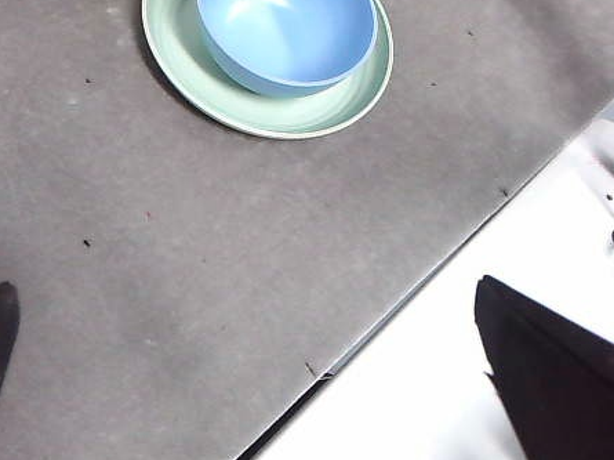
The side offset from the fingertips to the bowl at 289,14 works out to 3.2 centimetres right.
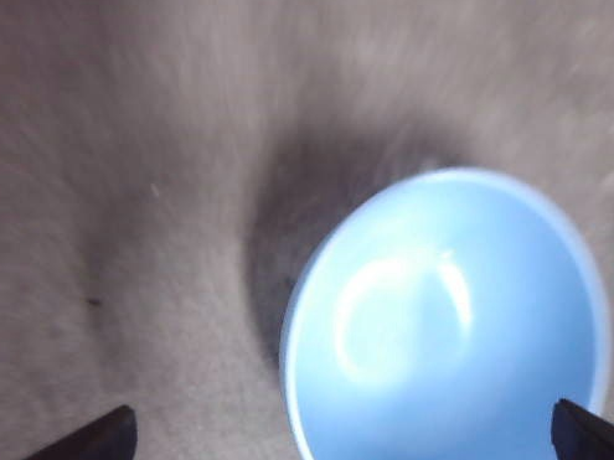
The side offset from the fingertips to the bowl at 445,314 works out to 4.5 centimetres right.
